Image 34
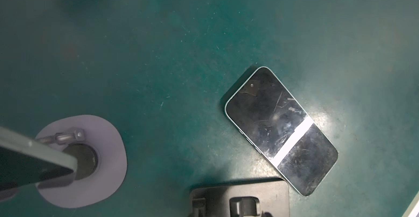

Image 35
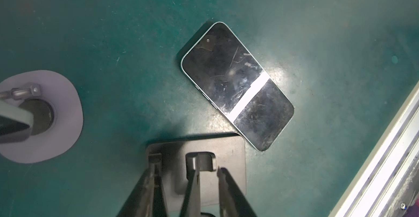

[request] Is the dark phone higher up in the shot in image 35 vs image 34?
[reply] yes
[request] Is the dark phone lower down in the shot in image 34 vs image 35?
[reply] yes
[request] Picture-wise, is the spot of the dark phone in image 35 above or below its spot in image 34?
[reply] above
